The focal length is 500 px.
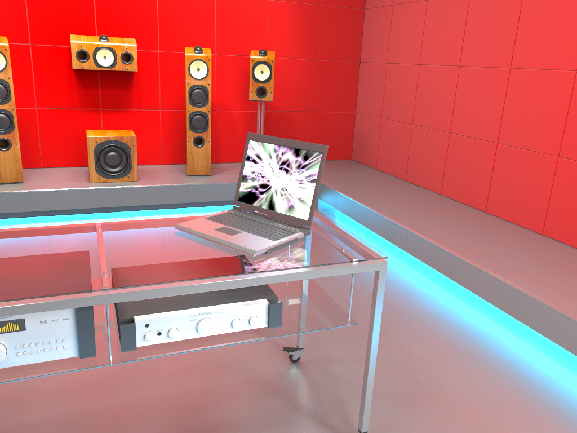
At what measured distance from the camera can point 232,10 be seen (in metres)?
4.47

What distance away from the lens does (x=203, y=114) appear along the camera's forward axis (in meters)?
4.11

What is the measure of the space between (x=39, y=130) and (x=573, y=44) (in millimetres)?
3950

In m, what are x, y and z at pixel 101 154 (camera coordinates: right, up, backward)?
(-1.43, 0.48, -3.82)

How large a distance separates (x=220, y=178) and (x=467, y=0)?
7.66 ft

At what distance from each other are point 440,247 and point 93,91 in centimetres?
313

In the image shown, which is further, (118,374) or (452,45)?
(452,45)

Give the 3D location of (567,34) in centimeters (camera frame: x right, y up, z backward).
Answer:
(163, 106, -292)

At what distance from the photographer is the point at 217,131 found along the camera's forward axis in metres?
4.74

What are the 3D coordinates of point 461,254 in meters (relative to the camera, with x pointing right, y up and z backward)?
(0.95, -0.21, -2.76)

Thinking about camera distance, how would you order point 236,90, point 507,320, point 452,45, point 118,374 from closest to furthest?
point 118,374
point 507,320
point 452,45
point 236,90

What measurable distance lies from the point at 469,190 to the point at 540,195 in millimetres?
639

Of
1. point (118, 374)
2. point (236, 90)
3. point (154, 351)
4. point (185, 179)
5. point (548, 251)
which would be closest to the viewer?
point (154, 351)

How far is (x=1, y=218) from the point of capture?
3719 millimetres

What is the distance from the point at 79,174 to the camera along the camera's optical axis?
13.5 ft

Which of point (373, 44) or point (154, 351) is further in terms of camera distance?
point (373, 44)

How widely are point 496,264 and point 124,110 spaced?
3287mm

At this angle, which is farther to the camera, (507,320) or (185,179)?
(185,179)

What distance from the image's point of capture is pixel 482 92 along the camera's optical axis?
3.56 m

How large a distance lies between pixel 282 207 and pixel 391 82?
3311 millimetres

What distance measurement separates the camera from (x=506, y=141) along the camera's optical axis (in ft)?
11.1

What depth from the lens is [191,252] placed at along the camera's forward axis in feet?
4.64

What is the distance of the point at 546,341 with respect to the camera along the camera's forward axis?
2394mm
